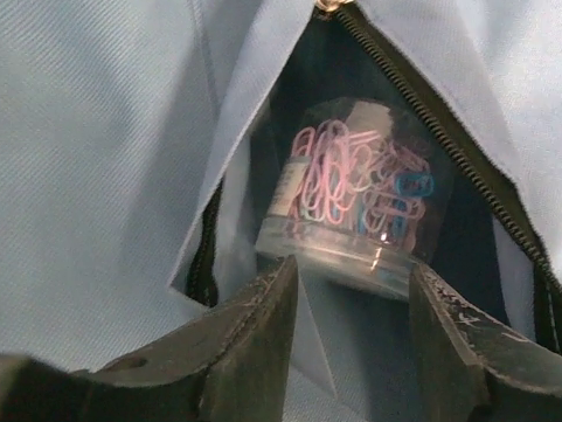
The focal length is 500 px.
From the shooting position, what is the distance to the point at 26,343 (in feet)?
0.503

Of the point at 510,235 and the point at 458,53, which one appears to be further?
the point at 458,53

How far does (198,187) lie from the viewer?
179 millimetres

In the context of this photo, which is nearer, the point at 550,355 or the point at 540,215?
the point at 550,355

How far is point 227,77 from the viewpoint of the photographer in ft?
0.596

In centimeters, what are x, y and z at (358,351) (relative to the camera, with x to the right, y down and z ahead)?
(3.0, 5.4, 19.0)

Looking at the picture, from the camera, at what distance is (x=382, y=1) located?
6.10 inches

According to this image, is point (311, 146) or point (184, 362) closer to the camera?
point (184, 362)

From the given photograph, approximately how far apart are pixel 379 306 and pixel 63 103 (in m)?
0.128

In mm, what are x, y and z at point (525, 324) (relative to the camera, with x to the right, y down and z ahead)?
(64, 30, 123)

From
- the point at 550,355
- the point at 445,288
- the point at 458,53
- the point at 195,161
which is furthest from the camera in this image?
the point at 195,161

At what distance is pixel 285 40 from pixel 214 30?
4.4 cm

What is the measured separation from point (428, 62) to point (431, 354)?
0.294 ft

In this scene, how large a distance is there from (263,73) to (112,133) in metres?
0.055

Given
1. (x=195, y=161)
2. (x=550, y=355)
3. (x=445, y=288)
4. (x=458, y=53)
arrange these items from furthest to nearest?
(x=195, y=161) > (x=458, y=53) > (x=445, y=288) > (x=550, y=355)

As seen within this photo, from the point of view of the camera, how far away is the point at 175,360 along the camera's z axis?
79 mm

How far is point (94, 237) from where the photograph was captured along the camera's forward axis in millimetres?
163

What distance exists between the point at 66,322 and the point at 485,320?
12.2 cm

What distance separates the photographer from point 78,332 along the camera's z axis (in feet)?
0.524

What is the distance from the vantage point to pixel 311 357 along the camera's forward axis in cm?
18.5

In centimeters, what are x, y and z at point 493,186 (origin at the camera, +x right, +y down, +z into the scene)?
(5.6, -0.6, 12.5)

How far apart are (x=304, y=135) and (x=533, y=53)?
9.8 centimetres

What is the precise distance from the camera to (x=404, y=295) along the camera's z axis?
153 mm
